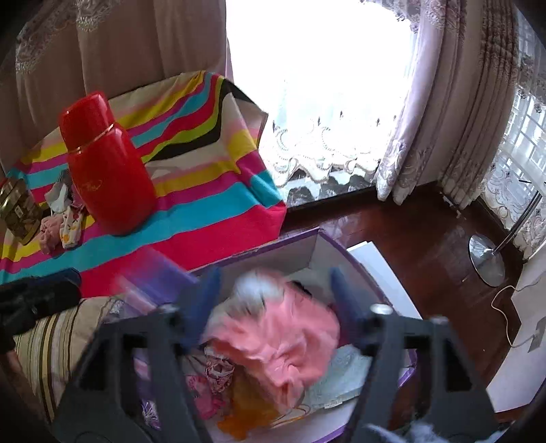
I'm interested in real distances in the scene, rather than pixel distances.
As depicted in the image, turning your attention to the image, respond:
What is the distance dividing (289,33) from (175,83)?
0.421 m

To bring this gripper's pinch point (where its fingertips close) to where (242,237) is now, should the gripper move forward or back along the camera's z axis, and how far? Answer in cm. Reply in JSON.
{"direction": "forward", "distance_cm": 16.6}

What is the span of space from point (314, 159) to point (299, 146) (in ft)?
0.360

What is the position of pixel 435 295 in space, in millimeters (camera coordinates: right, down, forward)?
(844, 433, 816)

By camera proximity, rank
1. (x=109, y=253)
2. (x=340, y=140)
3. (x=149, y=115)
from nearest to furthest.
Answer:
1. (x=109, y=253)
2. (x=149, y=115)
3. (x=340, y=140)

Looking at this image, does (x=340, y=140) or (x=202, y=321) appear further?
(x=340, y=140)

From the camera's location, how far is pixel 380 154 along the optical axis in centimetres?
109.8

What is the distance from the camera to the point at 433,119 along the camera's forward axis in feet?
2.248

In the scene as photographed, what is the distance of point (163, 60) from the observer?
18.23 inches

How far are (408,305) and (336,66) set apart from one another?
84.6 centimetres

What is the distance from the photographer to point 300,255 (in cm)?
32.4

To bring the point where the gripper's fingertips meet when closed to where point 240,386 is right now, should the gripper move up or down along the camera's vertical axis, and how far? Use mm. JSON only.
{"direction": "down", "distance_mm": 201}

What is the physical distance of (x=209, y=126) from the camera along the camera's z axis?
47.3 cm

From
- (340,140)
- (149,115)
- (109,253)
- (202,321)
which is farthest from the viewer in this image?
(340,140)

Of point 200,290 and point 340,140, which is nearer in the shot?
point 200,290

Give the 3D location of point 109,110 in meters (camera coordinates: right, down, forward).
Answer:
(-0.242, -0.150, 0.204)

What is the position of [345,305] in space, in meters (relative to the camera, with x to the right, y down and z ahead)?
(0.032, 0.042, 0.087)

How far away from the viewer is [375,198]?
1.226 meters

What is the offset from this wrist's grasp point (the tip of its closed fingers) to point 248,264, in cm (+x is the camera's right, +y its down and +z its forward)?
(-3.9, 3.2, 14.9)

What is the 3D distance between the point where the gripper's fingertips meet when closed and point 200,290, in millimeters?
54

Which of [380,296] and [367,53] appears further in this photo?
[367,53]

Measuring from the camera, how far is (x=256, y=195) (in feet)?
1.151

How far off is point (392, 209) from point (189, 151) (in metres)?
1.200

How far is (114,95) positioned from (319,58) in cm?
74.3

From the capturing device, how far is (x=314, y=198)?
112.4 cm

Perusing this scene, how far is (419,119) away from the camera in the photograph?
69.2 centimetres

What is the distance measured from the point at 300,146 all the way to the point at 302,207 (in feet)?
1.121
